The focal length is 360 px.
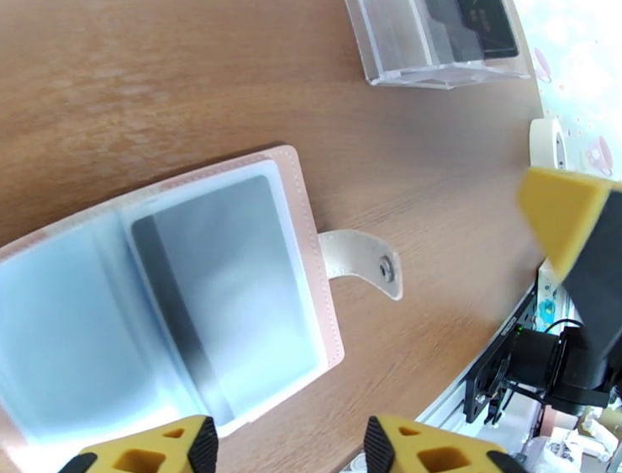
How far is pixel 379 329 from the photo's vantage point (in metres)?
0.188

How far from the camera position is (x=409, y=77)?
7.12 inches

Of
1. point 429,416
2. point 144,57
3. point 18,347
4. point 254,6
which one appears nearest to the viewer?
point 18,347

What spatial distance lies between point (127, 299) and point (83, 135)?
55 millimetres

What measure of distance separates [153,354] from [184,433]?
0.041 m

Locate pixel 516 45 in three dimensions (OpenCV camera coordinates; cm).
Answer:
(12.1, -11.2, 15.3)

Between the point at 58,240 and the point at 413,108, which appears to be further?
the point at 413,108

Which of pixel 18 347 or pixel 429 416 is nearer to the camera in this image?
pixel 18 347

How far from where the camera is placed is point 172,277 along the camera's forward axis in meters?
0.106

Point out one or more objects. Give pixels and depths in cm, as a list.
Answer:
- pink card holder [308, 238]: 14.5 cm
- dark grey credit card [228, 289]: 11.9 cm

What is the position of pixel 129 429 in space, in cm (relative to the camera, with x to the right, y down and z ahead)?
(-6.2, 6.6, 9.6)

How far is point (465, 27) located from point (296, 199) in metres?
0.156

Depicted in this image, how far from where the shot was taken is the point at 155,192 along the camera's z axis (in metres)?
0.107

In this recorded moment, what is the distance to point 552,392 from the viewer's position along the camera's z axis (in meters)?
0.254

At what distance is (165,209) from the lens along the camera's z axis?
0.104 meters

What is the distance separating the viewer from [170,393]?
0.106 metres

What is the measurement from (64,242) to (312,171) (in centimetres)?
10.3

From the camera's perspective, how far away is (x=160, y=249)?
10.3 cm
